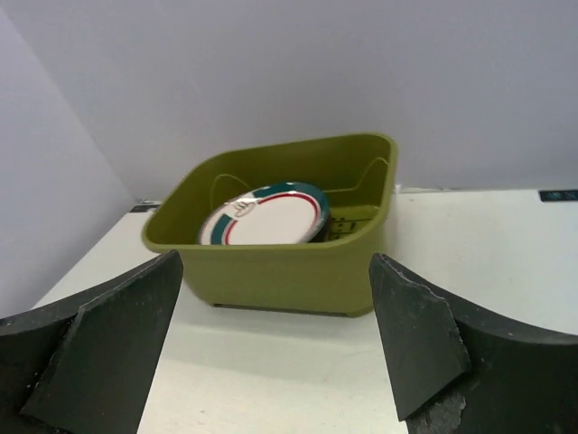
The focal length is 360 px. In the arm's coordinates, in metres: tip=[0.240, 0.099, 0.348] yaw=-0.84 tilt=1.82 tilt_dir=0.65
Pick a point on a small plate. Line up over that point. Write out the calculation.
Small plate: pixel (285, 212)
Going straight down, the gripper lands: below the image
Offset right in the image: about -0.069 m
Offset up in the image: about 0.371 m
Image right, in the arm's axes = (cos(yaw), sin(yaw)) = (cos(-0.84), sin(-0.84)) = (0.667, -0.745)
Image up, in the arm's axes = (-sin(yaw), cos(yaw)) = (0.745, 0.667)
Move = offset right * image right + offset up * image up = -0.069 * (0.667, -0.745) + 0.371 * (0.745, 0.667) = (0.230, 0.299) m
Goal = tip + move = (0.240, 0.099) + (0.230, 0.299) = (0.470, 0.398) m
Length of the move = sqrt(0.230^2 + 0.299^2) = 0.377 m
Lined up already (within 0.02 m)? 0.377 >= 0.02, so no
